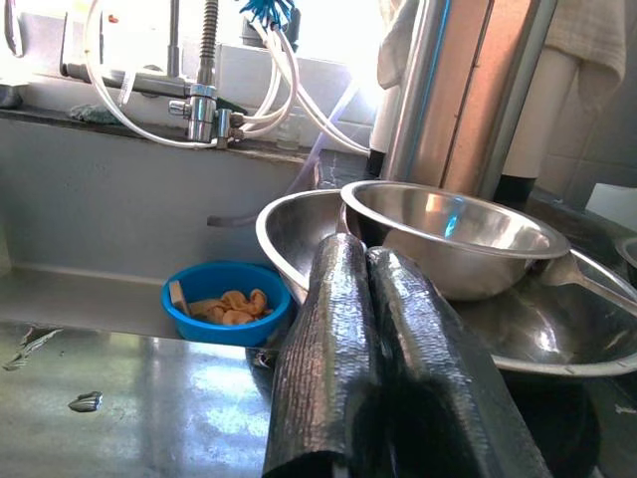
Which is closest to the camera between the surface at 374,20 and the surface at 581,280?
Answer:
The surface at 581,280
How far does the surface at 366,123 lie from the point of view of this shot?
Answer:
564 mm
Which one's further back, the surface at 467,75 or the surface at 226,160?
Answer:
The surface at 226,160
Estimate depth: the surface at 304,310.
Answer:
70 mm
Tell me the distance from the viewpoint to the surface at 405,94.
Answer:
359 mm
